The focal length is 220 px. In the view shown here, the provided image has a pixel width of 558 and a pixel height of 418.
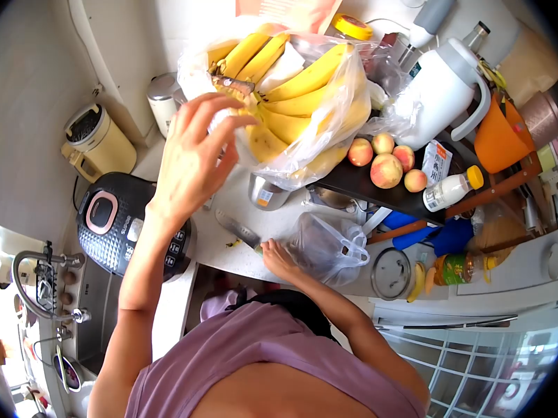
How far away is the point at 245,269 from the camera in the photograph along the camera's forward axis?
659mm

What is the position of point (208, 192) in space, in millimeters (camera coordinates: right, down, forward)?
(-75, -18, 220)

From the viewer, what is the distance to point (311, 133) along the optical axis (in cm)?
25.6

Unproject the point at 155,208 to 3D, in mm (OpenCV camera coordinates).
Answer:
(-140, 0, 215)

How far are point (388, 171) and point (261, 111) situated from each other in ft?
0.741

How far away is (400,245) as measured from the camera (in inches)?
28.79

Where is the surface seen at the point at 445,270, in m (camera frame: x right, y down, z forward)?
(0.729, 0.271, 0.692)

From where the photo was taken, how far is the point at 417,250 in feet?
2.612

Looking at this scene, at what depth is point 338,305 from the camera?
1.399 ft

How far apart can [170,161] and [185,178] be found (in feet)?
0.092

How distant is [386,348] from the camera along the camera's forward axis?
259 millimetres

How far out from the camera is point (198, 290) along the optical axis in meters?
1.202

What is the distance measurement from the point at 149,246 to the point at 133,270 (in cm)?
5.6

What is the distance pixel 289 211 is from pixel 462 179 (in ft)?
1.822

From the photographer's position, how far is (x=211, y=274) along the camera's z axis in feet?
3.991

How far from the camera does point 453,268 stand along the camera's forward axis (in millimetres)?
645
